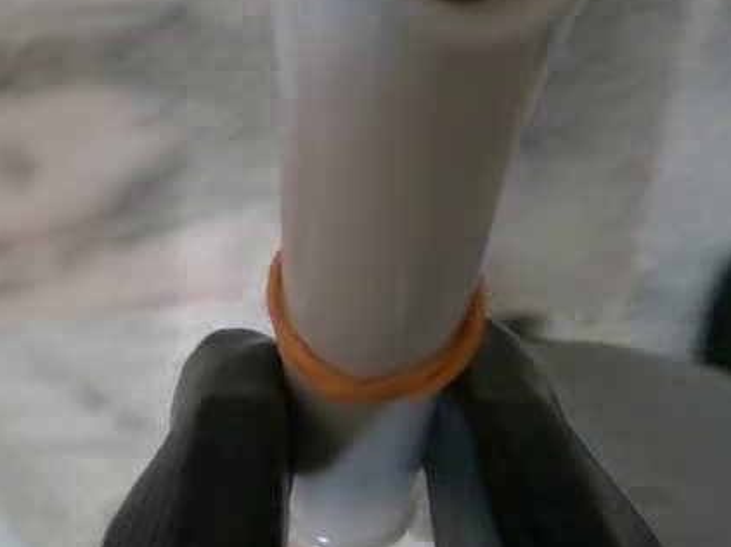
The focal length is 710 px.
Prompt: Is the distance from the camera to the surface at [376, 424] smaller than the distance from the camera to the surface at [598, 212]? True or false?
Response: true

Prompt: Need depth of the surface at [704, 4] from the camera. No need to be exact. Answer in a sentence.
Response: The camera is separated from the surface at [704, 4] by 617 mm.

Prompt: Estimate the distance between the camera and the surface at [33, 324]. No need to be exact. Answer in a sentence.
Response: The z-distance from the camera to the surface at [33, 324] is 624 mm.

